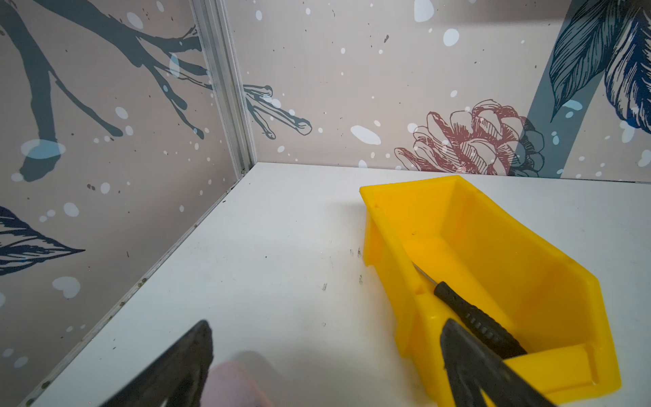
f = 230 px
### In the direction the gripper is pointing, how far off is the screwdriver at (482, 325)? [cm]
6 centimetres from the fingertips.

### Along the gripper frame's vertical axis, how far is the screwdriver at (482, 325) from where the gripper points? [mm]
Go 85 millimetres down.

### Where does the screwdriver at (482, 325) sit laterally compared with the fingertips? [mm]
From here, 133 millimetres to the right.

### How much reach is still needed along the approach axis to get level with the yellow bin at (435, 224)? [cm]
It's 17 centimetres.

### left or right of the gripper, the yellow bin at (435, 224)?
Right for the yellow bin at (435, 224).

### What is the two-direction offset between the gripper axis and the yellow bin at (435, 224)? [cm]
Move 14 centimetres to the right and 6 centimetres down.

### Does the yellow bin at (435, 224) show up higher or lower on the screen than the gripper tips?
The yellow bin at (435, 224) is higher in the picture.

